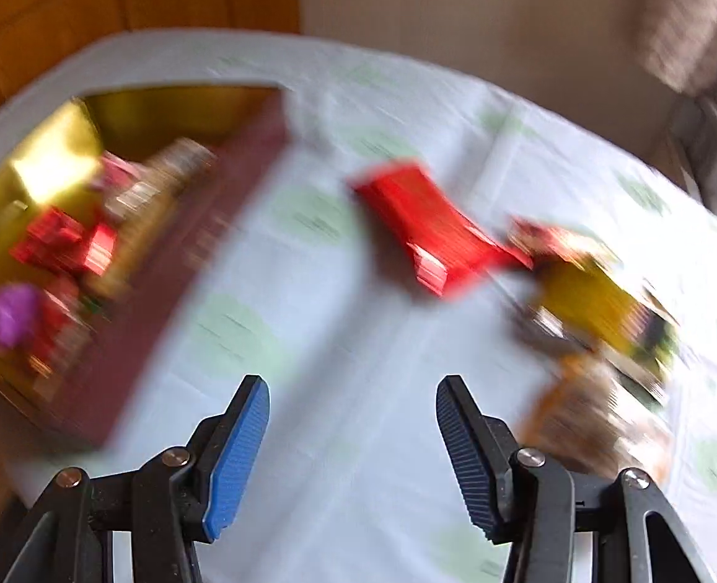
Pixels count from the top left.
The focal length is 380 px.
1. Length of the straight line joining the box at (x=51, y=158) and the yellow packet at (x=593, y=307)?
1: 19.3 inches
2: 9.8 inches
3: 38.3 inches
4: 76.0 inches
1
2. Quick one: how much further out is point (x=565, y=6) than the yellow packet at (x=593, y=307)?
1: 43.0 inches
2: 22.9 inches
2
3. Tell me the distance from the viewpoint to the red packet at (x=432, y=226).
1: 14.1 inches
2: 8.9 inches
2
